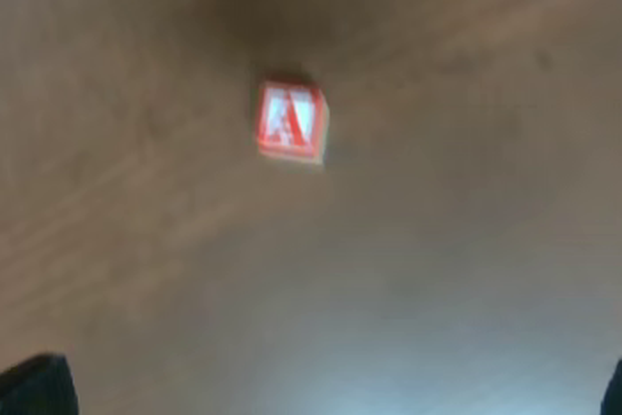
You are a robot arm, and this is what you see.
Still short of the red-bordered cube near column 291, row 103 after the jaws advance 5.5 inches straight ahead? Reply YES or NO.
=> YES
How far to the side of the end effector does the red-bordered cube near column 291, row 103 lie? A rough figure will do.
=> It comes to 2 centimetres to the left.
